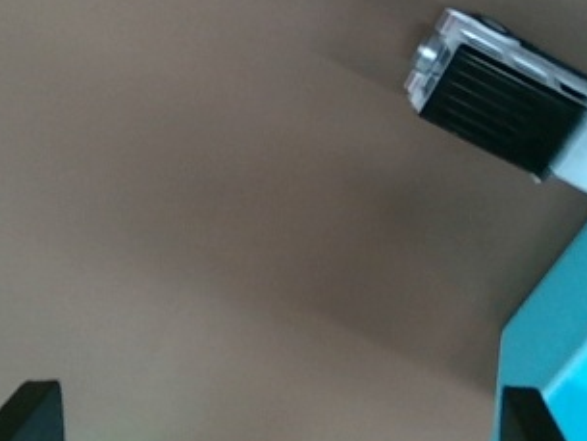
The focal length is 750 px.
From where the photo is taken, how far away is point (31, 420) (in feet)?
0.468

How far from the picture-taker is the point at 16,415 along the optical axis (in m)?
0.141

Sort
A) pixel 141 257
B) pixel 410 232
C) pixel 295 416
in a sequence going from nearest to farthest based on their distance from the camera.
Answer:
pixel 410 232 → pixel 141 257 → pixel 295 416

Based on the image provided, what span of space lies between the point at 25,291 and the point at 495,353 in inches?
12.37

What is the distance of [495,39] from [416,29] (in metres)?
0.048

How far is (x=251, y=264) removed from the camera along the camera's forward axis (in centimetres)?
47.6

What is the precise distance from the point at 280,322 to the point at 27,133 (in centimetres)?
19.7

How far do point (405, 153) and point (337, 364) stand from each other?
15.9 centimetres

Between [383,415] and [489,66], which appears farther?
[383,415]

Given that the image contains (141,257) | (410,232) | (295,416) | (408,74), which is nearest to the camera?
(408,74)

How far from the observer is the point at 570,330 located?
367mm

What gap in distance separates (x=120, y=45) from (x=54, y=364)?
0.249m

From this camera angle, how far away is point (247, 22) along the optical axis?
1.310 ft

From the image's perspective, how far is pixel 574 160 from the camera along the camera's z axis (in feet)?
1.194

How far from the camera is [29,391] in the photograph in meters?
0.149

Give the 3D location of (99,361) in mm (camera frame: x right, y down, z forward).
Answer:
(-135, 96, 542)

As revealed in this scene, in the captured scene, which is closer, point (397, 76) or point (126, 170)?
point (397, 76)

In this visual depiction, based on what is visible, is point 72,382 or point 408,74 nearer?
point 408,74

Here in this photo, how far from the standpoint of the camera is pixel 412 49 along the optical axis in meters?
0.390

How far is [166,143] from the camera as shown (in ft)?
1.464

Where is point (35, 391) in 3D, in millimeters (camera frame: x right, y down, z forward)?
(-49, 32, 149)

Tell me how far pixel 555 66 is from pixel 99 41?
0.251 metres

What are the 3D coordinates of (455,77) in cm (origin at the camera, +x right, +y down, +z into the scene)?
(7.8, -6.9, 34.9)
